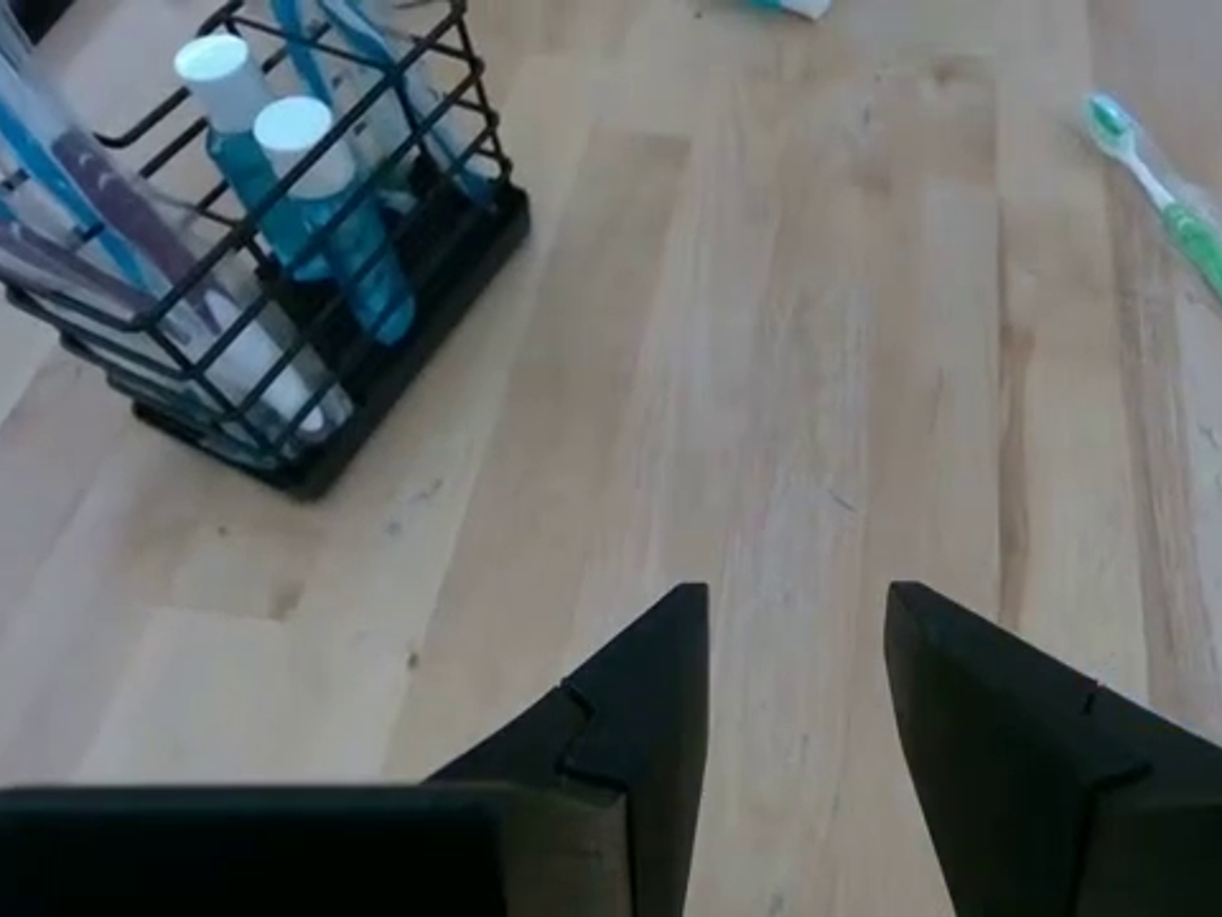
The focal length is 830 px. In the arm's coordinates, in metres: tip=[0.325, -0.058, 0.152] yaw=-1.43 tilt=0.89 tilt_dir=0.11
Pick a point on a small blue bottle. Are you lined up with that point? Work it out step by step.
Small blue bottle: at (294, 123)
Going straight down, the gripper lands at: (738, 803)
Gap right in the picture ≈ -0.131 m
Gap up in the picture ≈ 0.171 m
Picture right, in the arm's axes = (cos(yaw), sin(yaw)) = (cos(-1.43), sin(-1.43)) = (0.140, -0.990)
Picture up, in the arm's axes = (-sin(yaw), cos(yaw)) = (0.990, 0.140)
Move = gap right · picture right + gap up · picture up = -0.131 · (0.140, -0.990) + 0.171 · (0.990, 0.140) = (0.151, 0.154) m
New position = tip + move = (0.325, -0.058) + (0.151, 0.154) = (0.476, 0.096) m
Length of the move = √(0.151² + 0.154²) = 0.216 m
Lined up (within 0.02 m)? 0.216 ≥ 0.02, so no
